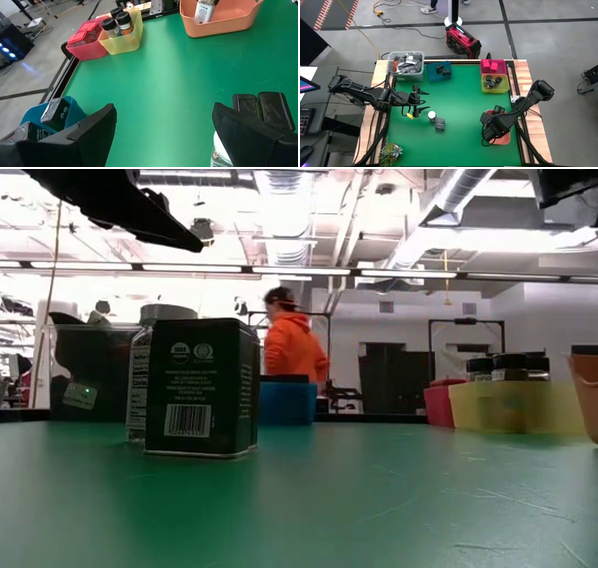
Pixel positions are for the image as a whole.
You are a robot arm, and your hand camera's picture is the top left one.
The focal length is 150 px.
how far left-right is the boxy dark grey tin at (274, 108) relative to the hand
In mm, please. Use signs: + is left.
-152
How far does the TCP still need to travel forward to reach the level of the boxy dark grey tin at (274, 108)? In mm, please.
76
